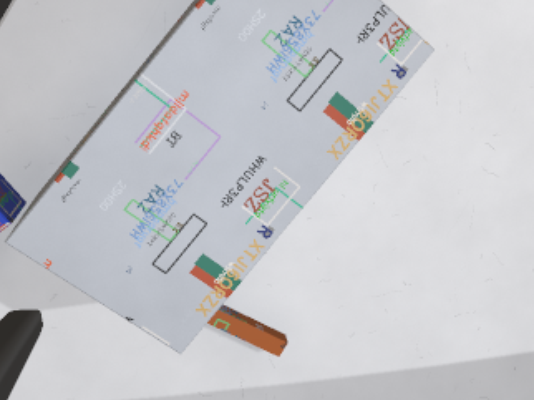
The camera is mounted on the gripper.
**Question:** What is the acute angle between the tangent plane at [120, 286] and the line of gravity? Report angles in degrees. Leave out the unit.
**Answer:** 90

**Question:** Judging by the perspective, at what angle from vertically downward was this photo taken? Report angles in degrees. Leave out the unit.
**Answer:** 19

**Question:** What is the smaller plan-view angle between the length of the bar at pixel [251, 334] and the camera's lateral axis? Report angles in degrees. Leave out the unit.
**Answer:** 31

